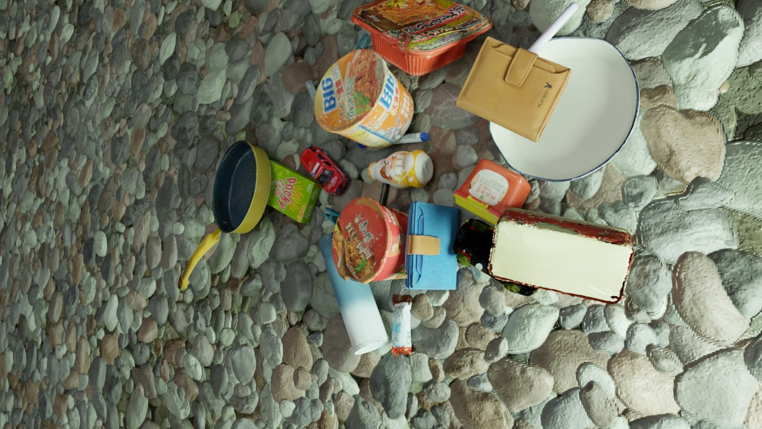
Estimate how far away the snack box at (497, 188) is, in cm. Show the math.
Edge pixels: (467, 176), (521, 208)
Real span parallel to the image plane: about 9.1 cm
Span in the image = sqrt((521 - 467)^2 + (208 - 176)^2) = 63 px
Focal length: about 550 px
Depth = focal length * real span / span in the image = 550 * 9.1 / 63 = 79.4 cm
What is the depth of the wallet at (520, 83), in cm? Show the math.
Edge pixels: (471, 68), (555, 107)
Real span parallel to the image plane: about 12.9 cm
Span in the image = sqrt((555 - 471)^2 + (107 - 68)^2) = 93 px
Depth = focal length * real span / span in the image = 550 * 12.9 / 93 = 76.3 cm
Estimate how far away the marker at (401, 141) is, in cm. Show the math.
Edge pixels: (358, 143), (429, 136)
Real span parallel to the image plane: about 12.6 cm
Span in the image = sqrt((429 - 358)^2 + (143 - 136)^2) = 71 px
Depth = focal length * real span / span in the image = 550 * 12.6 / 71 = 97.6 cm
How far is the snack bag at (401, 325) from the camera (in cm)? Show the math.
Edge pixels: (401, 295), (401, 354)
Real span parallel to the image plane: about 9.9 cm
Span in the image = 354 - 295 = 59 px
Depth = focal length * real span / span in the image = 550 * 9.9 / 59 = 92.3 cm
